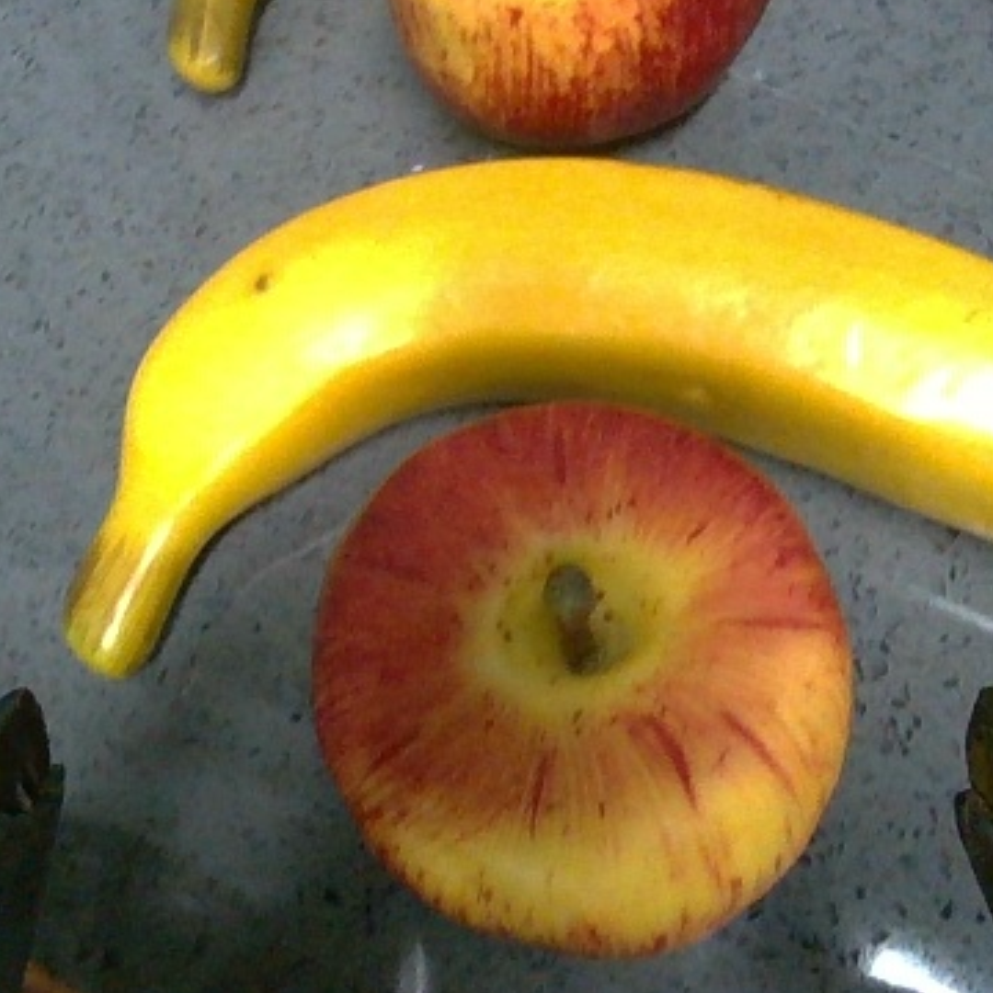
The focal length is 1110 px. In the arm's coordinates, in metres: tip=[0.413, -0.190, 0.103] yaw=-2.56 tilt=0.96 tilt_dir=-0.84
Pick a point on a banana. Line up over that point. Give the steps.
Banana: pixel (815, 332)
Spot straight below the gripper: (507, 750)
Gap right in the image ~ 0.045 m
Gap up in the image ~ 0.064 m
Image right, in the arm's axes = (cos(yaw), sin(yaw)) = (cos(-2.56), sin(-2.56)) = (-0.836, -0.549)
Image up, in the arm's axes = (-sin(yaw), cos(yaw)) = (0.549, -0.836)
Move = gap right * image right + gap up * image up = 0.045 * (-0.836, -0.549) + 0.064 * (0.549, -0.836) = (-0.002, -0.078) m
Goal = tip + move = (0.413, -0.190) + (-0.002, -0.078) = (0.411, -0.268) m
Distance to move = sqrt((-0.002)**2 + (-0.078)**2) = 0.078 m
Already lined up (within 0.02 m)? 0.078 >= 0.02, so no
